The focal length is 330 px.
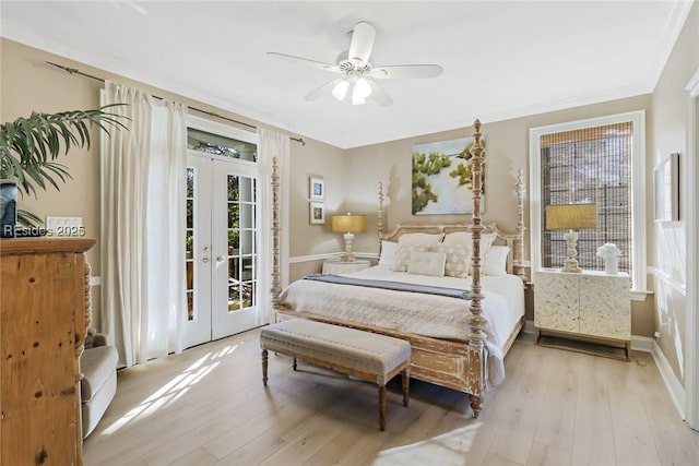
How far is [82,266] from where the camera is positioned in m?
1.12

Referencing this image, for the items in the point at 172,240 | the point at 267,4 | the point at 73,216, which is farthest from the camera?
the point at 172,240

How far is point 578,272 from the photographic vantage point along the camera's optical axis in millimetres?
3363

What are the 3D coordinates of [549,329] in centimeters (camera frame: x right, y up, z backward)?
(210, -101, -343)

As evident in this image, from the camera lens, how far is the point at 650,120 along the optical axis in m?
3.30

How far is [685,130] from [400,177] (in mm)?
3170

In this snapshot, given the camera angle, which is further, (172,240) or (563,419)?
(172,240)

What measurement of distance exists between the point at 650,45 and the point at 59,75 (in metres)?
4.69

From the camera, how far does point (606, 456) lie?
1801mm

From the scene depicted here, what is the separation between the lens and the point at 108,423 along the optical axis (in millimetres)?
2123

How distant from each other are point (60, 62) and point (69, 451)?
291 cm

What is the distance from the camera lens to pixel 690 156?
6.71 ft

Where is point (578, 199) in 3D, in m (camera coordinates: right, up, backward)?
(2.59, 0.38, -3.71)

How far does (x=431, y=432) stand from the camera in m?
2.04

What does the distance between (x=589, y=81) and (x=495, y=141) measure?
1.12m

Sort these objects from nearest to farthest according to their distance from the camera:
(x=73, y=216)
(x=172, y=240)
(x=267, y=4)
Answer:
(x=267, y=4), (x=73, y=216), (x=172, y=240)

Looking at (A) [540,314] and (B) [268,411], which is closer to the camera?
(B) [268,411]

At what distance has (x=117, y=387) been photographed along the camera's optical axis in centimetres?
262

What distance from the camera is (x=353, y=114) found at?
13.9 feet

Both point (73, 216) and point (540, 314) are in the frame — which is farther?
point (540, 314)

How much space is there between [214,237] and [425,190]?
2871mm

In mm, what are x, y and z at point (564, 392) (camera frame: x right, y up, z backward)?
(1647, -1224, -2518)

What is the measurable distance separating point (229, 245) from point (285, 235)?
77 cm
